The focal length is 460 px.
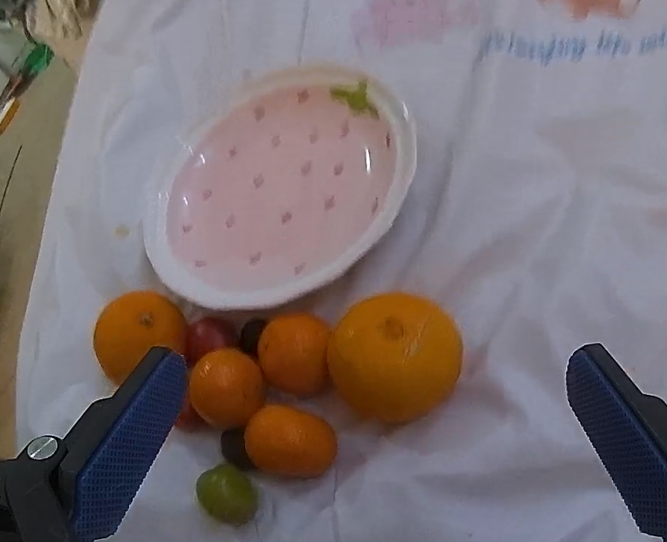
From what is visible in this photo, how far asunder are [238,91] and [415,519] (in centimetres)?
32.7

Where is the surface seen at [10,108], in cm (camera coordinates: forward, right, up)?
(190.2, -176.3, 79.3)

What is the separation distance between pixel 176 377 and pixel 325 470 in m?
0.127

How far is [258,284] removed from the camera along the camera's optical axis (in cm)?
27.9

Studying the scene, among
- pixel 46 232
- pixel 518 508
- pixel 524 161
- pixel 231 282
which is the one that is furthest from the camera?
pixel 46 232

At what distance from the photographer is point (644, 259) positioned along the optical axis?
201 mm

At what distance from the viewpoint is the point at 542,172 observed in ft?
0.814

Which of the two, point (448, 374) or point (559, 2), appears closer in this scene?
point (448, 374)

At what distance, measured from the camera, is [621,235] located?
0.693ft

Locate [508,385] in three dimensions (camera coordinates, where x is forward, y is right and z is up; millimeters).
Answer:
(200, 80, -55)

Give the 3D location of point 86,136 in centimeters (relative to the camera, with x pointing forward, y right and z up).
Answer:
(42.0, -26.3, 13.2)

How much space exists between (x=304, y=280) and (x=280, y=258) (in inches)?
1.75

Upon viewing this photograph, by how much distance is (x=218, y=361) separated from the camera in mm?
230

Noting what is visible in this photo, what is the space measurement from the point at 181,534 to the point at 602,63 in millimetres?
406

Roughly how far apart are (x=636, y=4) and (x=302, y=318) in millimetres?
356

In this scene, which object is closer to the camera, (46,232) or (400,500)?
(400,500)

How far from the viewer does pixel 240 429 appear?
232 millimetres

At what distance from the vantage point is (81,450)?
7.2 centimetres

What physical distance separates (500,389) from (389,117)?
0.187m

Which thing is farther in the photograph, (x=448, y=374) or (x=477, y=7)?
(x=477, y=7)

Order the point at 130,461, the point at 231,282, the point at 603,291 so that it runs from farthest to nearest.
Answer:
1. the point at 231,282
2. the point at 603,291
3. the point at 130,461

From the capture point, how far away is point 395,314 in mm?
209

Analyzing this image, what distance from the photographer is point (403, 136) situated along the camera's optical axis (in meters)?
0.281
